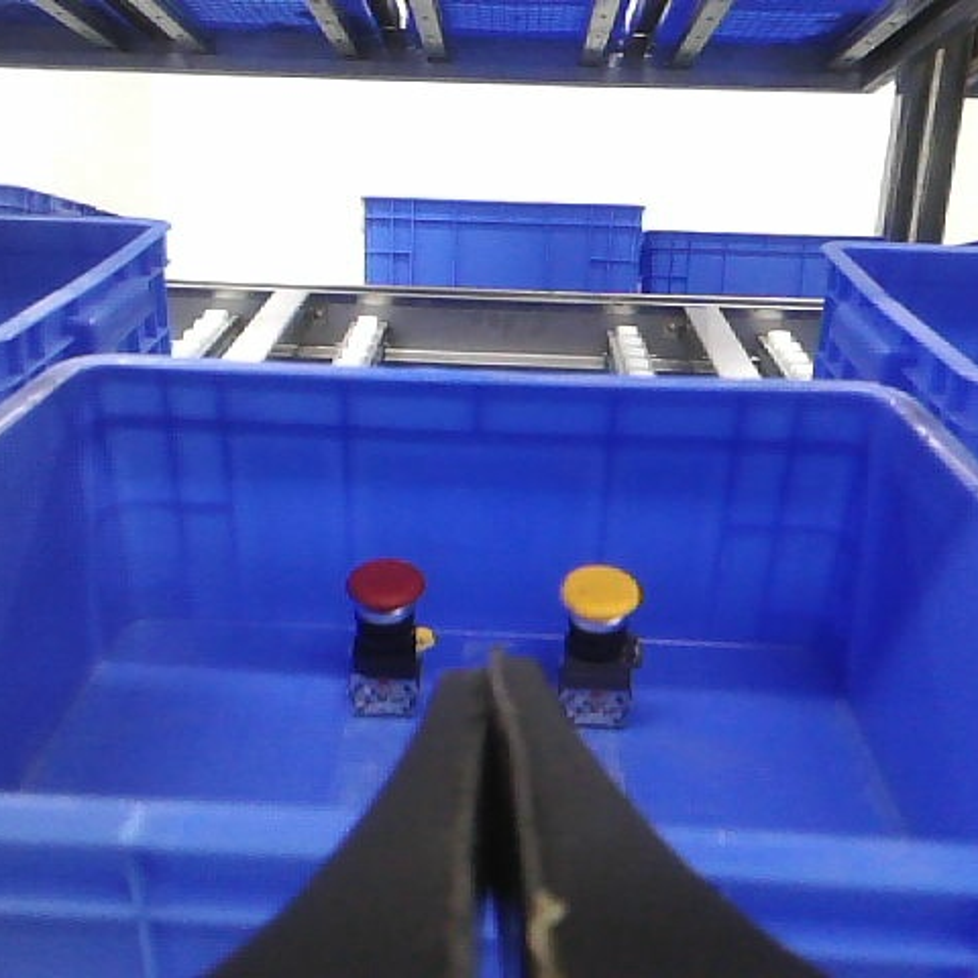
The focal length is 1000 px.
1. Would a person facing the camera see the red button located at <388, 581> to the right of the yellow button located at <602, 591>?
yes
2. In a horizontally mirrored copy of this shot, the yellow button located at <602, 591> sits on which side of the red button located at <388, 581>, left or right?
left
